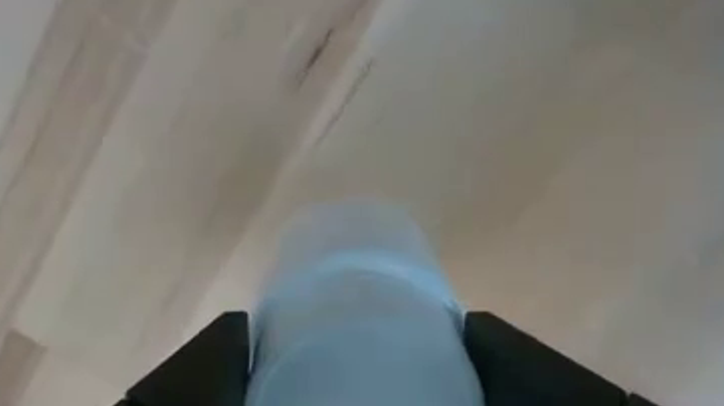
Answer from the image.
The nearer to the camera, of the spot at (x=230, y=115) and the pill bottle located at (x=363, y=372), is the pill bottle located at (x=363, y=372).
The nearer to the camera, of the spot at (x=465, y=352) and the spot at (x=421, y=63), is the spot at (x=465, y=352).
Relative to the camera, the bench located at (x=33, y=103) sits at a depth of 17 cm.
In this image, the depth of the spot at (x=51, y=123) is roughly 17 cm.
By my estimate, the spot at (x=471, y=175) is 17 cm from the camera.
From where the picture was taken, the spot at (x=194, y=71) is about 17 cm away.
The distance of the pill bottle located at (x=363, y=372) from the bench located at (x=33, y=103) is about 13 cm.
Between the spot at (x=471, y=175) and the spot at (x=194, y=71), the distance is 8 cm.
